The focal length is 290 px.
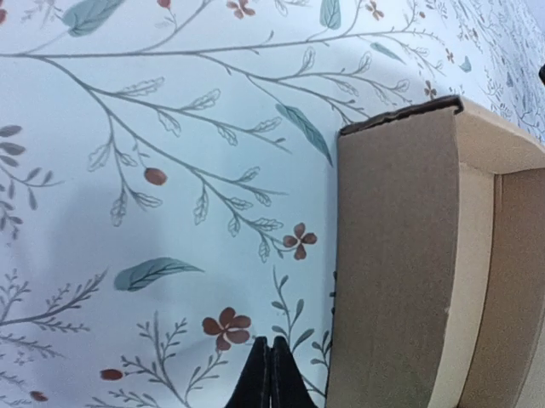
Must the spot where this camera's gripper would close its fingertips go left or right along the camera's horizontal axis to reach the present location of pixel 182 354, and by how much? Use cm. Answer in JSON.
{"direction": "left", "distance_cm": 3.4}

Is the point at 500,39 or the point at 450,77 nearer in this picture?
the point at 450,77

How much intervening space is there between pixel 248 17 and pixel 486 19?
1.033ft

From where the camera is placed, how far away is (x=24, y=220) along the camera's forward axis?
0.243ft

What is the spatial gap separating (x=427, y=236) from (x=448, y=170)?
21mm

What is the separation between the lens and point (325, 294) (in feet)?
0.408

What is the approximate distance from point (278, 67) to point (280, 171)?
0.044m

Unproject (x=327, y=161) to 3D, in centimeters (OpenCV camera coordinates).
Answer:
(2.5, -1.7, 12.4)

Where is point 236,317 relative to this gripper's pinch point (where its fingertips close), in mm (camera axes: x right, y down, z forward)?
(-13, -6, 14)

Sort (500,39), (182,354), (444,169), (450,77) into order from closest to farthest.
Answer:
1. (444,169)
2. (182,354)
3. (450,77)
4. (500,39)

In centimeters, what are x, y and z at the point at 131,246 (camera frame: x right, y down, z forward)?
(-4.7, 1.6, 9.1)

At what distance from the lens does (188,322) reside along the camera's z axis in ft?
0.325

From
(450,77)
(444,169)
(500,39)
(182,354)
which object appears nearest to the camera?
(444,169)

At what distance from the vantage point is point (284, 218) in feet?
0.378

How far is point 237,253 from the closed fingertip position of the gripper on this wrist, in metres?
0.038

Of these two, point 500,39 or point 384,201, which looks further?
point 500,39

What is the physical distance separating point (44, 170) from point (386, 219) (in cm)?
12.0

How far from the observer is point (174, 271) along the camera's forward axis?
97mm

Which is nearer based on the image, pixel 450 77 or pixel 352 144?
pixel 352 144

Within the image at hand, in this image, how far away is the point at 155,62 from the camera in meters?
0.093

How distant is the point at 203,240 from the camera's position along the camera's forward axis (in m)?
0.101

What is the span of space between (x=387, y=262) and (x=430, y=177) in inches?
1.38

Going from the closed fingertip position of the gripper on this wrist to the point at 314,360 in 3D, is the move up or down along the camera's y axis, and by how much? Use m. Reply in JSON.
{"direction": "down", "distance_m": 0.024}

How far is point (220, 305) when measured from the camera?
104mm

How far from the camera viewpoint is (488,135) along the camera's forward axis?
9.4cm

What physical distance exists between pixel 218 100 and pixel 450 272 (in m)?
0.098

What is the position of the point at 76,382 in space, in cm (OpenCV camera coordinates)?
(-7.4, 7.0, 7.9)
